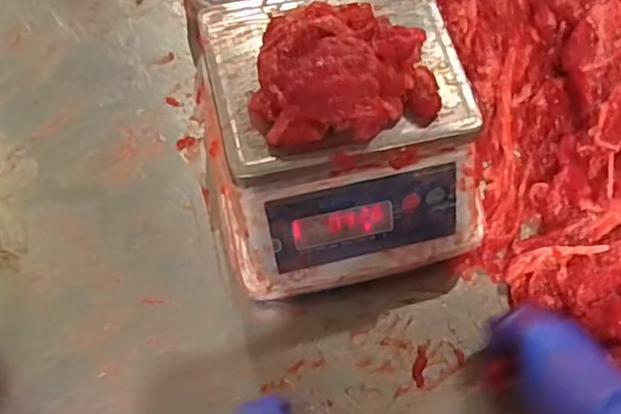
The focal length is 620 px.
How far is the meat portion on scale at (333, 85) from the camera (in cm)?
48.9
